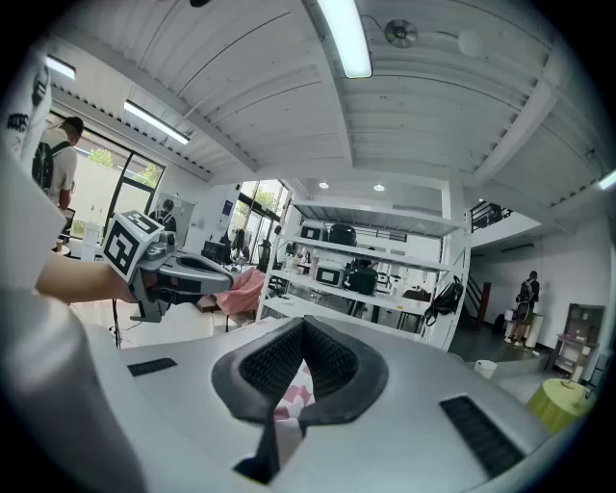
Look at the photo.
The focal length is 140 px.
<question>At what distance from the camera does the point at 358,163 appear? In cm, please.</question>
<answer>194.4 cm</answer>
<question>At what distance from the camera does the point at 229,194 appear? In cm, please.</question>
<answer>432.6 cm</answer>
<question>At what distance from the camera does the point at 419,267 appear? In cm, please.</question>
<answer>149.2 cm</answer>
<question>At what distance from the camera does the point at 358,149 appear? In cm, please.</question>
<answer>178.8 cm</answer>
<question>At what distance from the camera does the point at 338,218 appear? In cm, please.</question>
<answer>188.9 cm</answer>
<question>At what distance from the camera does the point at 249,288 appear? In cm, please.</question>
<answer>223.6 cm</answer>
